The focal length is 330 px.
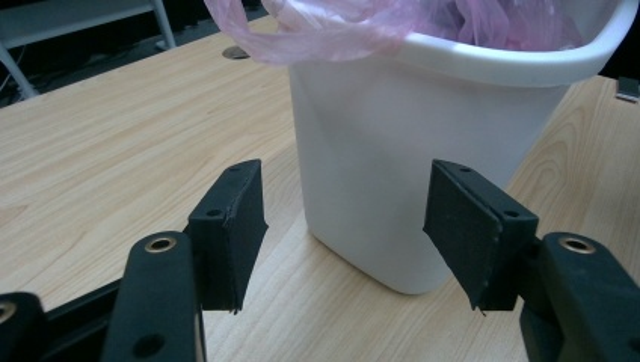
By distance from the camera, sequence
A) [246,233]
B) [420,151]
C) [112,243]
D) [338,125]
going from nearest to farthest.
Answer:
[246,233]
[420,151]
[338,125]
[112,243]

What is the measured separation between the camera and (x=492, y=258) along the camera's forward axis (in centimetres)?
7.4

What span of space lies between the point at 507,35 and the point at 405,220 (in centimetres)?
8.8

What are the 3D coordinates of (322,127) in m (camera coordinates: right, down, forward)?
(0.001, -0.026, 0.158)

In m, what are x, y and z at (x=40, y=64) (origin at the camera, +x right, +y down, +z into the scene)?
(-1.503, -0.630, 1.745)

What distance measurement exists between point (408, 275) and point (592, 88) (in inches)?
15.02

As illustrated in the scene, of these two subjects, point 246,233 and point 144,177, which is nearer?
point 246,233

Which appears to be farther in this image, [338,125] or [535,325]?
[338,125]

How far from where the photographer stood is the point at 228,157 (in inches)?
11.73

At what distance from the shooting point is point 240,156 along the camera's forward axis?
299 mm

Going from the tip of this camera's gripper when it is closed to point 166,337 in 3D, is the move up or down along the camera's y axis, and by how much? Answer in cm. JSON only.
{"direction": "down", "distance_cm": 2.2}

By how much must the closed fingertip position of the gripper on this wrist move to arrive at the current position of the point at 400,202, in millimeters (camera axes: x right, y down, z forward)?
(27, 8, 39)

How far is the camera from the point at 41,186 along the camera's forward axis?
0.271 m

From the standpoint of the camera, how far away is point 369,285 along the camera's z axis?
208 mm

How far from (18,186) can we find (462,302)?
353mm

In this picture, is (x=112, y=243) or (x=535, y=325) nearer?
(x=535, y=325)

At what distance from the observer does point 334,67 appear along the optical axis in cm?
11.9

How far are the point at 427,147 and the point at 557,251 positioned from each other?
0.189 ft

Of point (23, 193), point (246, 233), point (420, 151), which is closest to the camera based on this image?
point (246, 233)

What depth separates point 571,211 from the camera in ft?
0.830

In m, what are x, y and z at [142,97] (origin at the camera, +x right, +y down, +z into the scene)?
(-0.204, -0.097, 0.374)

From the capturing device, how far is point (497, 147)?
107 millimetres

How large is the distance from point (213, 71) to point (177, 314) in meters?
0.416

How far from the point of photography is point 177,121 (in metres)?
0.339

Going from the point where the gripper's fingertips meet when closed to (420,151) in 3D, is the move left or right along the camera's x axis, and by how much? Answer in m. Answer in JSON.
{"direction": "right", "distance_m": 0.026}

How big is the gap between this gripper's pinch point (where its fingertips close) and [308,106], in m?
0.061
